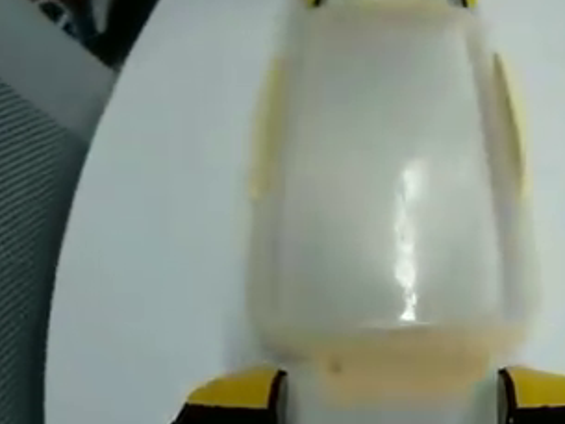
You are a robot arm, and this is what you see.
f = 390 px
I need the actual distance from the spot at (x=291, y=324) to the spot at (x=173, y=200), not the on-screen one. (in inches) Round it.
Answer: 3
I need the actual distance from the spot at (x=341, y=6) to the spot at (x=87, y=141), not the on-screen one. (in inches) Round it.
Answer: 7
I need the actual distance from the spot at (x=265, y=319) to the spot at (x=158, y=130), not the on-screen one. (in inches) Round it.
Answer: 4
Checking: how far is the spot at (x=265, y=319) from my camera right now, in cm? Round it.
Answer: 15
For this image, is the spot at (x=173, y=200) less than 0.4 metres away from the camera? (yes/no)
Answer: yes
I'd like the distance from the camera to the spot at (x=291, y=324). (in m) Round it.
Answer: 0.15
